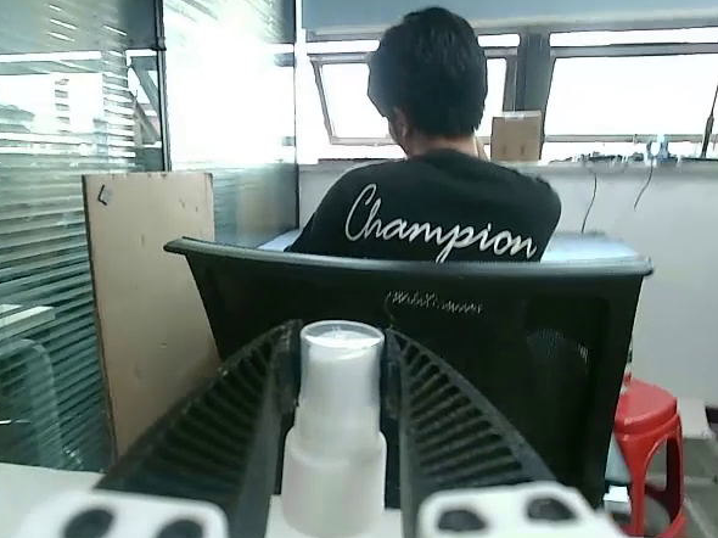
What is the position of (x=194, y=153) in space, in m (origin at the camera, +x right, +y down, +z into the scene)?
(-0.358, -0.250, 1.194)

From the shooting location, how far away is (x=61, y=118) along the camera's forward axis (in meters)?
0.849

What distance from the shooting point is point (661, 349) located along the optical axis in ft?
6.624

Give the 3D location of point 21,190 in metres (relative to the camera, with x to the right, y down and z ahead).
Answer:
(-0.481, -0.112, 0.785)

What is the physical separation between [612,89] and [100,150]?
174.3 cm

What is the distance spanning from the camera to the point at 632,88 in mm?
1944

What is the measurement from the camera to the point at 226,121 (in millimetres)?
1331

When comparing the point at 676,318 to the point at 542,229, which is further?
the point at 676,318

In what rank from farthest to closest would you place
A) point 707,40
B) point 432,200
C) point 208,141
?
point 707,40, point 208,141, point 432,200

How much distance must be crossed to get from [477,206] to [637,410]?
0.838 m

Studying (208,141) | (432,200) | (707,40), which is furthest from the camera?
(707,40)

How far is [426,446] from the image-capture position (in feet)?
0.318

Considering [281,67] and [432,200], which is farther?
[281,67]

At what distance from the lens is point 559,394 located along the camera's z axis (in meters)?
0.515

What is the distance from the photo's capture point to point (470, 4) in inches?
77.88

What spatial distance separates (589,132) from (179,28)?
1.488 m

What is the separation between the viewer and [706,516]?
150.5 centimetres

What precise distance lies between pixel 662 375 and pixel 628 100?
994 mm

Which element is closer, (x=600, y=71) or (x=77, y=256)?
(x=77, y=256)

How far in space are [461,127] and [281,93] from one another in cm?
91.0

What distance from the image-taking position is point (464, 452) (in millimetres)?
95

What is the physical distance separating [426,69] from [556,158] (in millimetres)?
1353

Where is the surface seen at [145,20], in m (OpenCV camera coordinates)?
(-0.401, -0.468, 1.029)
